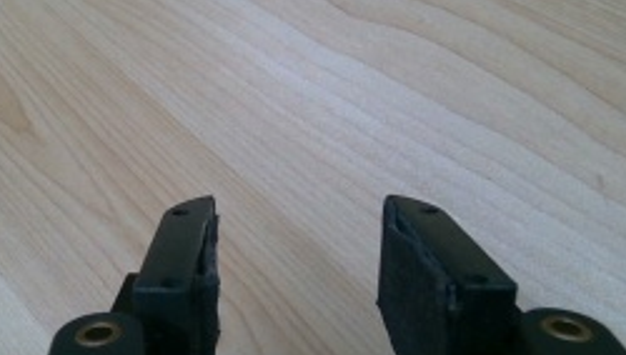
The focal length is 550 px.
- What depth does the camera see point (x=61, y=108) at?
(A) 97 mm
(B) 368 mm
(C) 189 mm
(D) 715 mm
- (C)
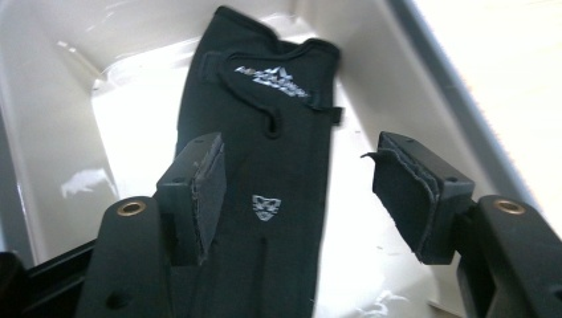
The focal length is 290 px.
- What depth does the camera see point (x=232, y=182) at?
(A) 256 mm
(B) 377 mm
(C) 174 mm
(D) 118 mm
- (C)
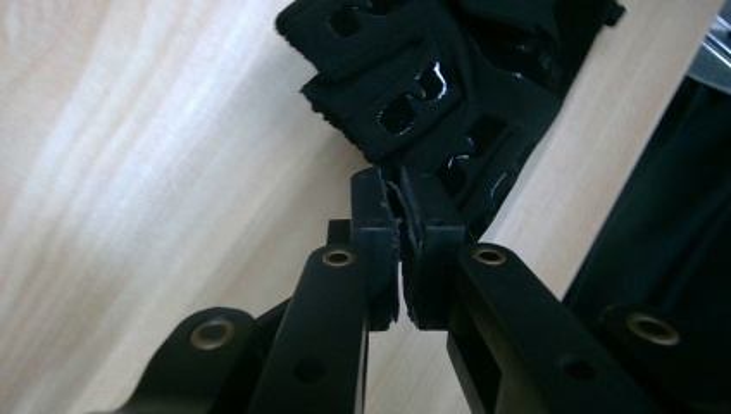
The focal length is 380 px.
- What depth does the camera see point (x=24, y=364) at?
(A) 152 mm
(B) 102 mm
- (A)
